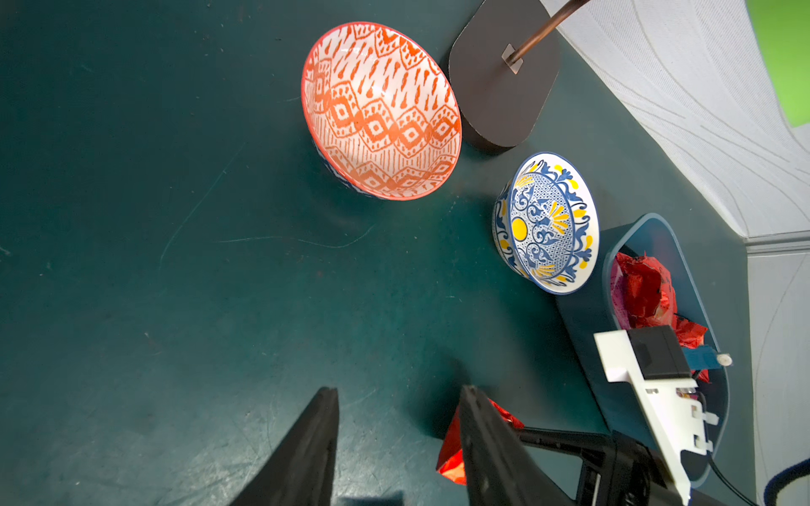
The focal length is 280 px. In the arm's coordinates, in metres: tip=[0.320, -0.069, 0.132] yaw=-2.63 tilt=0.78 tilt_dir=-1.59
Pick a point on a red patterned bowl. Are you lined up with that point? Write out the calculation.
Red patterned bowl: at (381, 109)
Spot straight below the gripper: (326, 351)
Gap right in the image ~ 0.030 m
Gap up in the image ~ 0.174 m
Image right, in the arm's axes = (cos(yaw), sin(yaw)) = (cos(-2.63), sin(-2.63)) = (-0.872, -0.490)
Image up, in the arm's axes = (-sin(yaw), cos(yaw)) = (0.490, -0.872)
Move = gap right * image right + gap up * image up = 0.030 * (-0.872, -0.490) + 0.174 * (0.490, -0.872) = (0.059, -0.166) m
Goal = tip + move = (0.320, -0.069) + (0.059, -0.166) = (0.379, -0.235) m
Distance to move = sqrt(0.059**2 + (-0.166)**2) = 0.176 m
Lined up (within 0.02 m)? 0.176 >= 0.02, so no
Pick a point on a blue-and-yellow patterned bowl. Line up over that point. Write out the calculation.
Blue-and-yellow patterned bowl: at (544, 213)
Spot straight below the gripper: (326, 351)
Gap right in the image ~ 0.202 m
Gap up in the image ~ 0.113 m
Image right, in the arm's axes = (cos(yaw), sin(yaw)) = (cos(-2.63), sin(-2.63)) = (-0.872, -0.490)
Image up, in the arm's axes = (-sin(yaw), cos(yaw)) = (0.490, -0.872)
Move = gap right * image right + gap up * image up = 0.202 * (-0.872, -0.490) + 0.113 * (0.490, -0.872) = (-0.121, -0.198) m
Goal = tip + move = (0.320, -0.069) + (-0.121, -0.198) = (0.199, -0.267) m
Distance to move = sqrt((-0.121)**2 + (-0.198)**2) = 0.232 m
Lined up before moving (within 0.02 m)? 0.232 >= 0.02, so no
